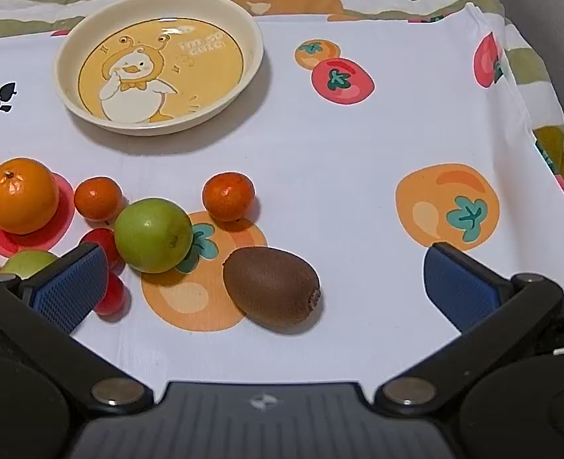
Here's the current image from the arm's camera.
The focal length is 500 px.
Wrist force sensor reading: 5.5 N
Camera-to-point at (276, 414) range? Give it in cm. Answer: 5.9 cm
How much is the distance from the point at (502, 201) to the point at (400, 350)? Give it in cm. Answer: 15.5 cm
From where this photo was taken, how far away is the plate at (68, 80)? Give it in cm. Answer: 41.9 cm
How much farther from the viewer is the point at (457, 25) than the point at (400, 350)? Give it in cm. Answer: 15.6 cm
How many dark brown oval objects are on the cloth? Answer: Just one.
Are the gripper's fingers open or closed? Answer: The gripper's fingers are open.
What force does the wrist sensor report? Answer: The wrist sensor reports a force of 5.5 N.
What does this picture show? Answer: A gripper is over a table with a tomato-patterned cloth, with round fruit-like items, a brown oval object and a cream dish with a duck picture on it.
